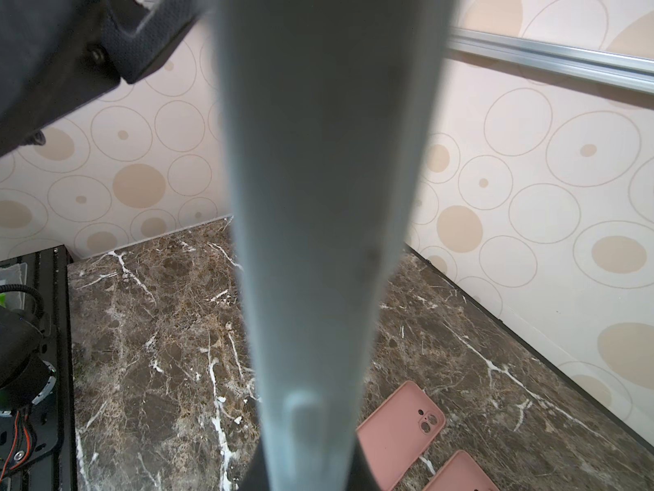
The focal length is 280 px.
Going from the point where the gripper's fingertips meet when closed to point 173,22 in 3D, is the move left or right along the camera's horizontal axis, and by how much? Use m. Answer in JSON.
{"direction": "left", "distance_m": 0.045}

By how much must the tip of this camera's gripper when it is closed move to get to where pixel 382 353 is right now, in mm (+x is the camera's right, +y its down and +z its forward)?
(106, 133, 411)

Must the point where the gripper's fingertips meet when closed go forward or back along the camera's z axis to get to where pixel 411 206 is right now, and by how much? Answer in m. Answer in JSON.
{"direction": "back", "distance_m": 0.044}

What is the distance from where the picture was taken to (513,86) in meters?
0.495

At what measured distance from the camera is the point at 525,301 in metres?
0.584

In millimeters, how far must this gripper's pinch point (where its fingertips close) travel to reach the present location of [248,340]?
422

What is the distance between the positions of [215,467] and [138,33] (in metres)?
0.435

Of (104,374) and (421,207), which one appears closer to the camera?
(104,374)

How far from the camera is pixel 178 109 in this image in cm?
56.6

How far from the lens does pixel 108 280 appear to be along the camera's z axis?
1.722 feet

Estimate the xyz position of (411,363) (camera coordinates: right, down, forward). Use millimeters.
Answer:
(149, 195, 501)

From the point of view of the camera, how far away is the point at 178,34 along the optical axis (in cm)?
9.2

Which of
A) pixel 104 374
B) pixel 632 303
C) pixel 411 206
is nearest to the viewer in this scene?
pixel 411 206

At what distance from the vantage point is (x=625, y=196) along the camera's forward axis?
43.1 centimetres

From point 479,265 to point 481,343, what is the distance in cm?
16.6

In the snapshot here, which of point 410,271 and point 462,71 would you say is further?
point 410,271

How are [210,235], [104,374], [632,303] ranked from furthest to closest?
[210,235]
[632,303]
[104,374]

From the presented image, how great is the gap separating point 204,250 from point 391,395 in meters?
0.472

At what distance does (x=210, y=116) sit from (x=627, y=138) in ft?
2.401

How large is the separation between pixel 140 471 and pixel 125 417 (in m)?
0.074

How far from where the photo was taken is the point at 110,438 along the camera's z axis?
1.153 feet

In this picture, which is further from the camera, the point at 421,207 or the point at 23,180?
the point at 421,207

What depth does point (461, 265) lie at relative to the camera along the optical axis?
674 mm

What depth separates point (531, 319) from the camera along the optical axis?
585 mm

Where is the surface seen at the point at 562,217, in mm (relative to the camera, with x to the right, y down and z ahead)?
(401, -45, 497)

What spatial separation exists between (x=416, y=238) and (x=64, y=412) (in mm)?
758

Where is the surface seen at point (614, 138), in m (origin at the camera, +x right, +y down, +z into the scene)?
(0.411, -0.143, 0.420)
